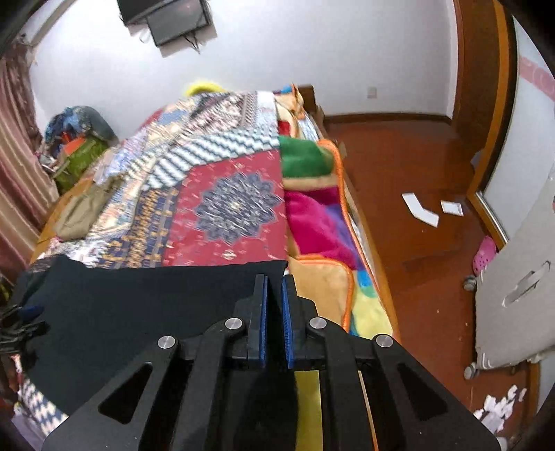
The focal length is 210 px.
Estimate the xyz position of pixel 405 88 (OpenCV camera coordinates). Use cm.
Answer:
(109.2, -115.4, 119.4)

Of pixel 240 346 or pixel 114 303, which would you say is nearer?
pixel 240 346

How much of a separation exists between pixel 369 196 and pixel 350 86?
0.963 metres

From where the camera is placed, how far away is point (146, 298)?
0.569 ft

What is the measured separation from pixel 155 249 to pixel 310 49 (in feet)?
5.032

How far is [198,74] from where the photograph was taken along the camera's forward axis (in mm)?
1151

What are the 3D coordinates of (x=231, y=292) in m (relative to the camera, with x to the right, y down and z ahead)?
(-0.029, 0.046, 0.154)

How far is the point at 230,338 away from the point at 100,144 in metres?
2.098

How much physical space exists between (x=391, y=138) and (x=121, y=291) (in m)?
1.621

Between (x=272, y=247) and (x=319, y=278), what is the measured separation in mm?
63

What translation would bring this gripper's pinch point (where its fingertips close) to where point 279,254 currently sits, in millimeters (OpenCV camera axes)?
(8, -10, 106)

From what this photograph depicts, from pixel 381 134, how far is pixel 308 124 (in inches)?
38.92

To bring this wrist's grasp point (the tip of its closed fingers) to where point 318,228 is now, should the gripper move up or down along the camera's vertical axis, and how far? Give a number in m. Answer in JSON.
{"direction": "up", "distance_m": 0.040}

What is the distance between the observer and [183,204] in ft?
1.000

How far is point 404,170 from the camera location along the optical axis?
1021 mm

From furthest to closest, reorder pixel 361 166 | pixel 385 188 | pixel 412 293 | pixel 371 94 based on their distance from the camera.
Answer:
pixel 371 94 > pixel 361 166 > pixel 385 188 > pixel 412 293

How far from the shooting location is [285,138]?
1.139 feet

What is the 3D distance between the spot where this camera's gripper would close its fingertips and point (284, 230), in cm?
13.3

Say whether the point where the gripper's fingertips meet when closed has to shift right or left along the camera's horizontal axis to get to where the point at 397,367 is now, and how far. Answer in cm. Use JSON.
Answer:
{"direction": "right", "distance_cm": 4.1}

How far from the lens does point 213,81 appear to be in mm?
1207

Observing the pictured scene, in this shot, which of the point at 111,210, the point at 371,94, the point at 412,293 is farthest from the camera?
the point at 371,94

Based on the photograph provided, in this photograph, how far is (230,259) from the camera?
0.803 feet

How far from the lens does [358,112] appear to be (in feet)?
4.673

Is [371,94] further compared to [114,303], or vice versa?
[371,94]

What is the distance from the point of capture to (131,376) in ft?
0.149

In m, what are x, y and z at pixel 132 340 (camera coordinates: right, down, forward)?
(-0.123, 0.097, 0.144)

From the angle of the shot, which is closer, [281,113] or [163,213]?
[163,213]
